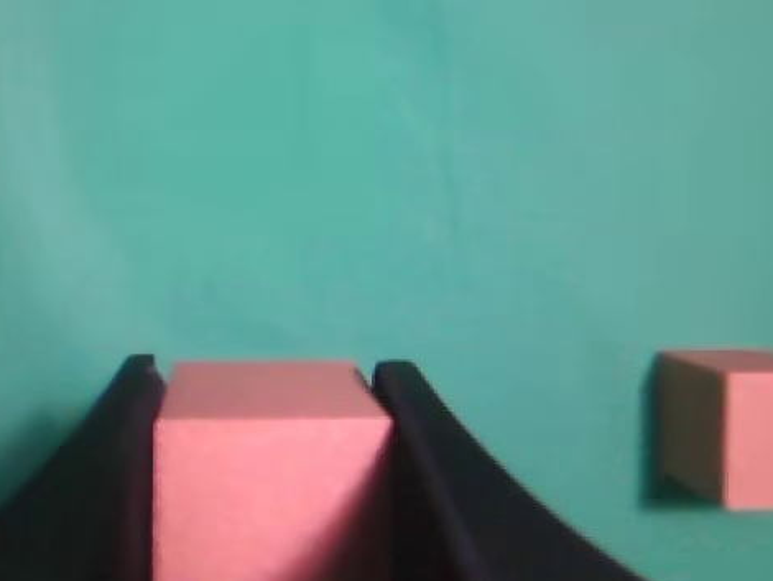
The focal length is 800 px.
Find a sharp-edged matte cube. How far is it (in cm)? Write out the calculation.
Pixel: (272, 504)
Edges: (153, 483), (385, 483)
Span in pixels = 385 - 153 = 232 px
Real span ~ 2.8 cm
Depth = focal length * real span / span in pixels = 800 * 2.8 / 232 = 9.7 cm
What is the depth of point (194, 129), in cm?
19.8
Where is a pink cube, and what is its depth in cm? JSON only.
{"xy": [727, 402], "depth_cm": 18.1}
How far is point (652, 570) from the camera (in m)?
0.207
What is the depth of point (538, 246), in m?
0.203
